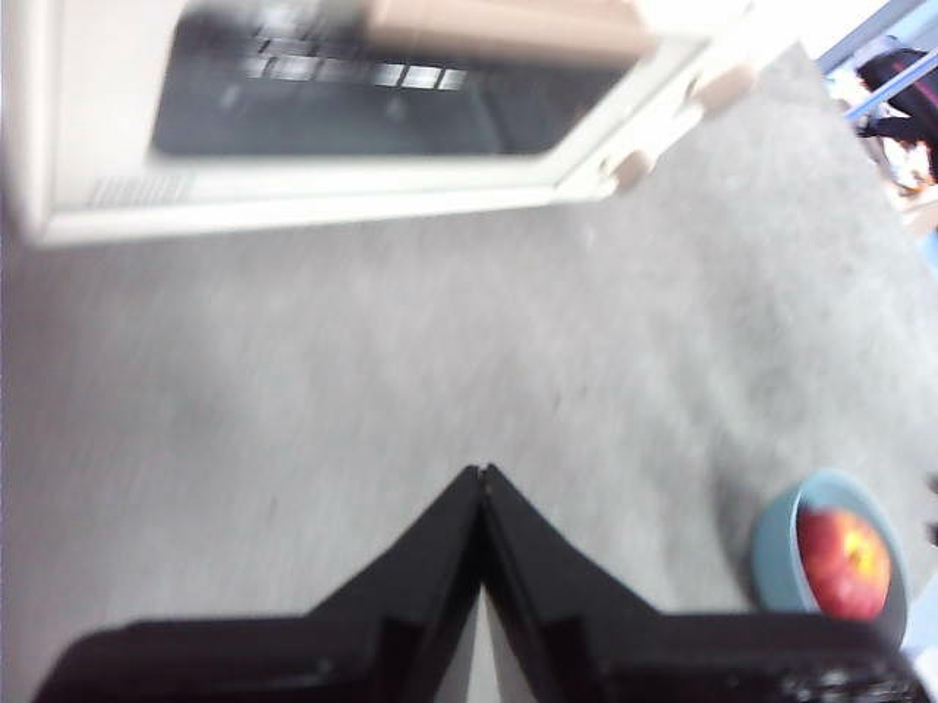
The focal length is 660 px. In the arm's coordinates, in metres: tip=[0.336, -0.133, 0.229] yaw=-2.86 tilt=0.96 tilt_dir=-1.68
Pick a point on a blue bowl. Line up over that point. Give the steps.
Blue bowl: at (783, 589)
Where the gripper would land: (242, 634)
Offset right in the image ≈ 0.314 m
Offset up in the image ≈ 0.038 m
Image right, in the arm's axes = (cos(yaw), sin(yaw)) = (cos(-2.86), sin(-2.86)) = (-0.961, -0.278)
Image up, in the arm's axes = (-sin(yaw), cos(yaw)) = (0.278, -0.961)
Move = offset right × image right + offset up × image up = 0.314 × (-0.961, -0.278) + 0.038 × (0.278, -0.961) = (-0.291, -0.124) m
Goal = tip + move = (0.336, -0.133) + (-0.291, -0.124) = (0.045, -0.257) m
Distance to move = √((-0.291)² + (-0.124)²) = 0.316 m
Lined up before moving (within 0.02 m)? 0.316 ≥ 0.02, so no
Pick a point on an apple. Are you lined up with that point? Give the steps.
Apple: at (844, 555)
Where the gripper would land: (242, 634)
Offset right in the image ≈ 0.350 m
Offset up in the image ≈ 0.057 m
Image right, in the arm's axes = (cos(yaw), sin(yaw)) = (cos(-2.86), sin(-2.86)) = (-0.961, -0.278)
Image up, in the arm's axes = (-sin(yaw), cos(yaw)) = (0.278, -0.961)
Move = offset right × image right + offset up × image up = 0.350 × (-0.961, -0.278) + 0.057 × (0.278, -0.961) = (-0.321, -0.152) m
Goal = tip + move = (0.336, -0.133) + (-0.321, -0.152) = (0.015, -0.285) m
Distance to move = √((-0.321)² + (-0.152)²) = 0.355 m
Lined up (within 0.02 m)? 0.355 ≥ 0.02, so no
